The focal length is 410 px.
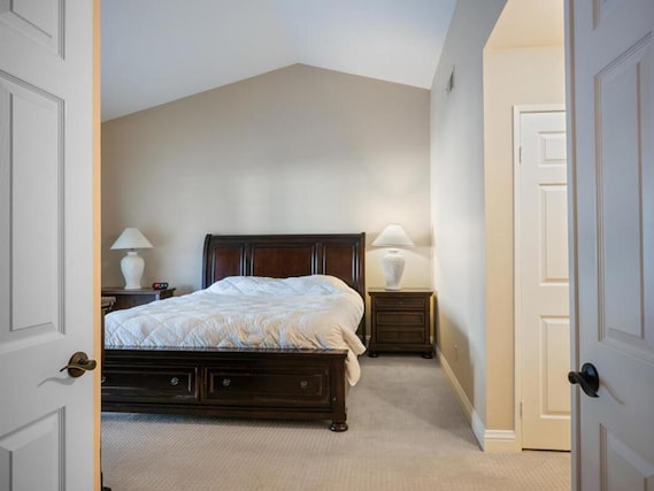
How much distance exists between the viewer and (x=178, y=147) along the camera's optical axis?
531 centimetres

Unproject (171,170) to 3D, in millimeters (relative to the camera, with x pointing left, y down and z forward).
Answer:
(1970, -950, 5317)

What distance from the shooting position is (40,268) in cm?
98

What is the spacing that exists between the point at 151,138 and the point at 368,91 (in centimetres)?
282

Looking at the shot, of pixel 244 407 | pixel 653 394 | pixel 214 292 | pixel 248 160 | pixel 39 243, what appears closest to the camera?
pixel 653 394

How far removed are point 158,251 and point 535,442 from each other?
462 centimetres

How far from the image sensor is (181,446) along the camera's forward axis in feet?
8.08

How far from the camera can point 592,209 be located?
97cm

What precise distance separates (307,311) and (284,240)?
1997 millimetres

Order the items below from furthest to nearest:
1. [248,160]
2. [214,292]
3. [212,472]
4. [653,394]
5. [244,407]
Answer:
[248,160], [214,292], [244,407], [212,472], [653,394]

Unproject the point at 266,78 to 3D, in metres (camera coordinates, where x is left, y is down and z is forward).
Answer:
(0.76, -2.08, 5.19)

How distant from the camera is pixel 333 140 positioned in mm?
5043

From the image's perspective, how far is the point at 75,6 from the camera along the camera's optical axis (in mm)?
1096

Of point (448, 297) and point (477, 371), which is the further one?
point (448, 297)

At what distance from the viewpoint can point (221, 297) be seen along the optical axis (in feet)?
13.3

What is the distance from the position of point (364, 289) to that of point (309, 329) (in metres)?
2.15

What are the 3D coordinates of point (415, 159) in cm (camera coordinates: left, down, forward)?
(-106, -103, 491)

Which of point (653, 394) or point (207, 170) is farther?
point (207, 170)

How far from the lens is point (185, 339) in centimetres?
280

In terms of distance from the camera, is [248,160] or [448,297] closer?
[448,297]

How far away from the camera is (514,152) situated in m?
2.31

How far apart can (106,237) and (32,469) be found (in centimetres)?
500

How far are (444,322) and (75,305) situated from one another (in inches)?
138
